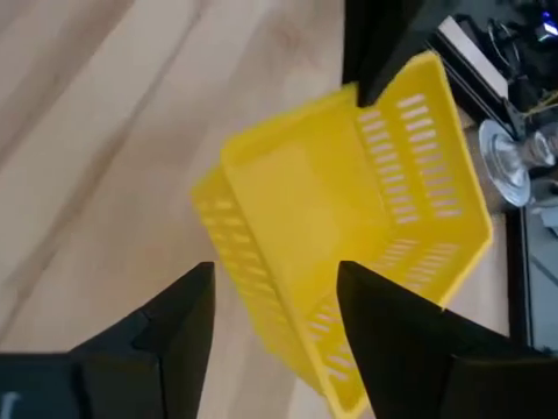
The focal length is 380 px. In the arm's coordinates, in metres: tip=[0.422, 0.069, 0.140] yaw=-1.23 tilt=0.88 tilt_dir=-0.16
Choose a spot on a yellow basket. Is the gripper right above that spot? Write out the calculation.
Yellow basket: pixel (348, 193)
Where the gripper would land: (135, 323)
Error right in the picture ~ 0.105 m
Error up in the picture ~ 0.077 m
Picture right, in the arm's axes = (cos(yaw), sin(yaw)) = (cos(-1.23), sin(-1.23)) = (0.334, -0.942)
Picture up, in the arm's axes = (-sin(yaw), cos(yaw)) = (0.942, 0.334)
Move = error right * picture right + error up * picture up = 0.105 * (0.334, -0.942) + 0.077 * (0.942, 0.334) = (0.108, -0.073) m
New position = tip + move = (0.422, 0.069) + (0.108, -0.073) = (0.530, -0.004) m
Length of the move = sqrt(0.108**2 + (-0.073)**2) = 0.130 m
Lined up (within 0.02 m)? 0.130 >= 0.02, so no
